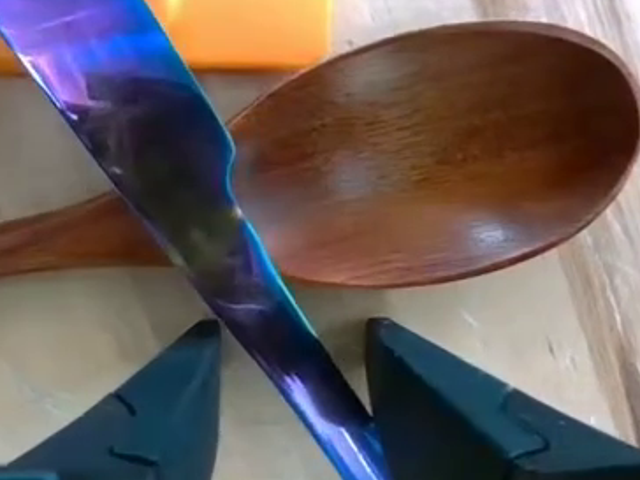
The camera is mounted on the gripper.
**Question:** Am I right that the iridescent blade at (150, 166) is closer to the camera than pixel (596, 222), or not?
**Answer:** Yes

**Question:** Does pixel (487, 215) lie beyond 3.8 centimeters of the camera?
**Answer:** Yes

